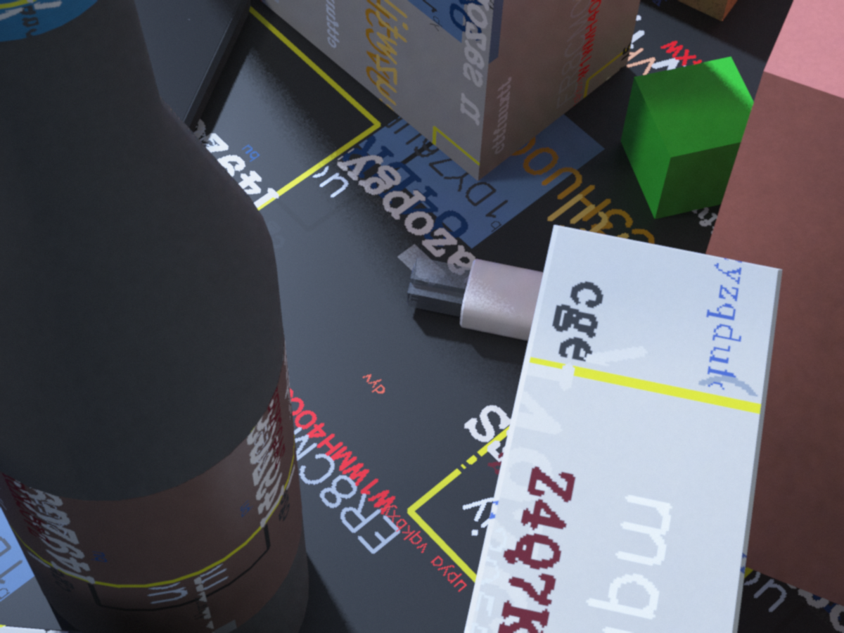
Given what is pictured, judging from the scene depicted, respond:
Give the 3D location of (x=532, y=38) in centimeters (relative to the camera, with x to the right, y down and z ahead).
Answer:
(2.9, -7.3, 41.0)

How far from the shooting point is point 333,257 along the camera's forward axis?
43.1 centimetres

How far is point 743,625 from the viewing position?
0.378 metres

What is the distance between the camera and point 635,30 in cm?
47.6

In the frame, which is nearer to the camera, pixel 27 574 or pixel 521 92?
pixel 27 574

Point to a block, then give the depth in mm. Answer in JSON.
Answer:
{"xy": [686, 133], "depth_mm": 420}

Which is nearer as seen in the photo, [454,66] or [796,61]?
[796,61]

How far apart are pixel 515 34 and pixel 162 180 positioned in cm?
19.2

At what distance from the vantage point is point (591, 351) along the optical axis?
241mm

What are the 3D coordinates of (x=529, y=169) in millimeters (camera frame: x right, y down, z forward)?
(31, -42, 448)

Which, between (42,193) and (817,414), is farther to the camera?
(817,414)

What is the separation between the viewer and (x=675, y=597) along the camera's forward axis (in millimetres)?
221

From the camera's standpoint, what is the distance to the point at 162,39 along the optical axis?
0.460 meters

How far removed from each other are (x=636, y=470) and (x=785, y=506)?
13.5 cm

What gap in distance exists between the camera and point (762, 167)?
0.266 m

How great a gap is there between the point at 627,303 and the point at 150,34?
255 millimetres

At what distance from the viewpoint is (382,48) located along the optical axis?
0.439 meters

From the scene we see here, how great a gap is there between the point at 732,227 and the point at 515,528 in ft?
0.277
